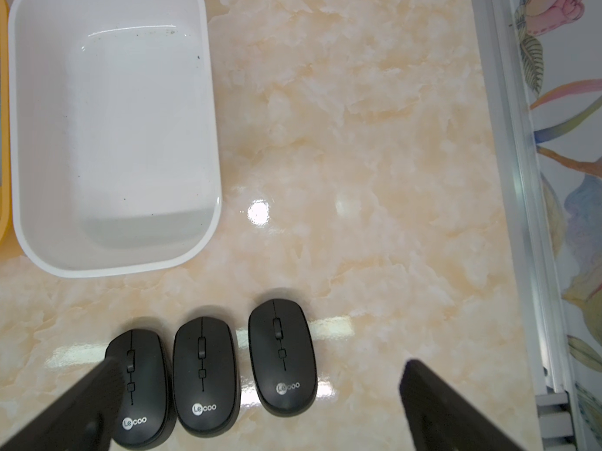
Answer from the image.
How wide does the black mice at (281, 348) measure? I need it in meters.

0.056m or so.

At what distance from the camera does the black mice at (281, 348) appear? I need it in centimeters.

It's 26.0cm away.

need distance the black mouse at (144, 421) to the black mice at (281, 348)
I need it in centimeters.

roughly 12.9cm

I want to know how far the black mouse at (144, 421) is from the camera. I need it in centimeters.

Close to 24.9cm.

